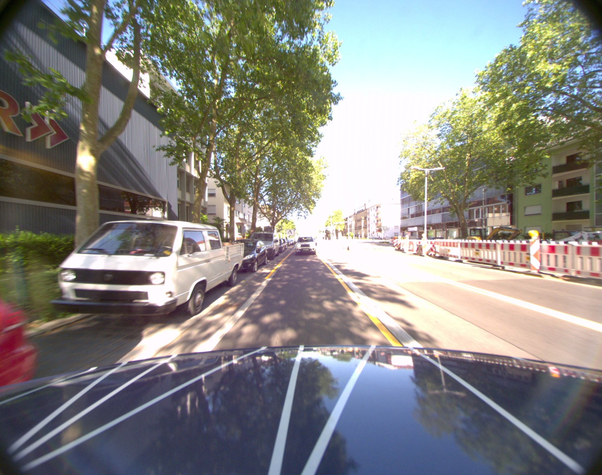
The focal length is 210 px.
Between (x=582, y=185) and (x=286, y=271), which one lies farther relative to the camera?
(x=582, y=185)

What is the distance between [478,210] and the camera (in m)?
38.0

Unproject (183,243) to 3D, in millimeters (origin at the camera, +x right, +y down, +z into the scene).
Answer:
(-2881, 94, 5134)

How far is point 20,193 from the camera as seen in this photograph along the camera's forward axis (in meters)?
9.17

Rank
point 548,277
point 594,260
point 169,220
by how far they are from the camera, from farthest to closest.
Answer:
point 169,220 → point 548,277 → point 594,260

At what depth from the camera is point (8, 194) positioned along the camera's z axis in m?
8.83

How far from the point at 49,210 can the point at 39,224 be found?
0.79 metres

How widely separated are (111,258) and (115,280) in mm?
539

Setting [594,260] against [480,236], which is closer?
[594,260]

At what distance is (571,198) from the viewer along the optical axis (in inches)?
981

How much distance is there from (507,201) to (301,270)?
3697cm

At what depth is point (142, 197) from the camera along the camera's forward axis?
16.0 meters

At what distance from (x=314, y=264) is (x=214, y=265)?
27.0 ft

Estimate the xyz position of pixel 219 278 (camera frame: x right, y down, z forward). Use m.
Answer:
(-2.11, 0.98, 5.39)

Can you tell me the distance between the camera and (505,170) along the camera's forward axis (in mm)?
27185

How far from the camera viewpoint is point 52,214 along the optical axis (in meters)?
10.3

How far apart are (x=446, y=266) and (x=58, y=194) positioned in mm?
19429

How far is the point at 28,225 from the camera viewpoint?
9.37 m

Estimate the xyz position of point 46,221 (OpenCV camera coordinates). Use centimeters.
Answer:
(-1213, -87, 1001)

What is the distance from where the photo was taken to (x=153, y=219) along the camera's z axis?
1717 centimetres

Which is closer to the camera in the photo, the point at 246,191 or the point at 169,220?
the point at 169,220

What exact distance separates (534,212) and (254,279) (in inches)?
1505

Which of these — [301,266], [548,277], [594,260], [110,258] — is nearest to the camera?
[110,258]
